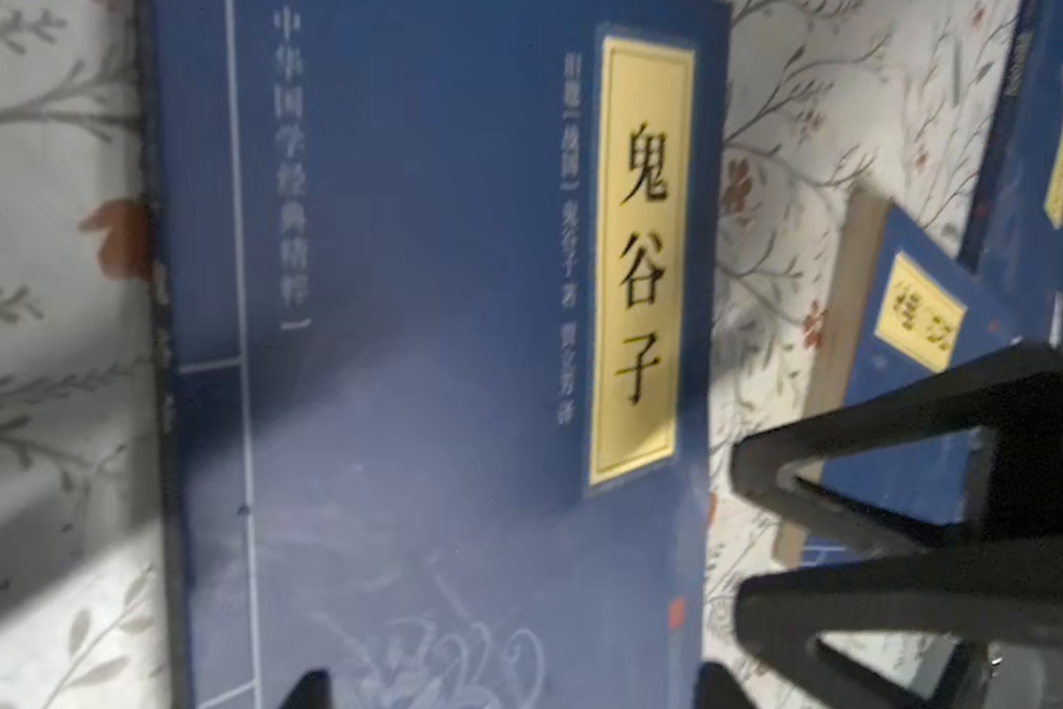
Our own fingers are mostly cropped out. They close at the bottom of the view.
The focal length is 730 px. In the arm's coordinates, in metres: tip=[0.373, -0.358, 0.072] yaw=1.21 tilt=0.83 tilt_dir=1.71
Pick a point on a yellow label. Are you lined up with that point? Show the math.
Yellow label: at (649, 77)
Going straight down, the gripper lands at: (331, 575)
Offset right in the image ≈ 0.085 m
Offset up in the image ≈ 0.090 m
Image right, in the arm's axes = (cos(yaw), sin(yaw)) = (cos(1.21), sin(1.21)) = (0.353, 0.936)
Image up, in the arm's axes = (-sin(yaw), cos(yaw)) = (-0.936, 0.353)
Move = offset right * image right + offset up * image up = 0.085 * (0.353, 0.936) + 0.090 * (-0.936, 0.353) = (-0.054, 0.111) m
Target = tip + move = (0.373, -0.358) + (-0.054, 0.111) = (0.319, -0.247) m
Length of the move = sqrt((-0.054)^2 + 0.111^2) = 0.123 m
Lined up (within 0.02 m)? 0.123 >= 0.02, so no
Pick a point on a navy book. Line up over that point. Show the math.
Navy book: at (1016, 239)
Going straight down, the gripper lands at: (331, 575)
Offset right in the image ≈ 0.412 m
Offset up in the image ≈ 0.044 m
Image right, in the arm's axes = (cos(yaw), sin(yaw)) = (cos(1.21), sin(1.21)) = (0.353, 0.936)
Image up, in the arm's axes = (-sin(yaw), cos(yaw)) = (-0.936, 0.353)
Move = offset right * image right + offset up * image up = 0.412 * (0.353, 0.936) + 0.044 * (-0.936, 0.353) = (0.104, 0.401) m
Target = tip + move = (0.373, -0.358) + (0.104, 0.401) = (0.477, 0.043) m
Length of the move = sqrt(0.104^2 + 0.401^2) = 0.414 m
Lined up before the move (within 0.02 m)? 0.414 >= 0.02, so no
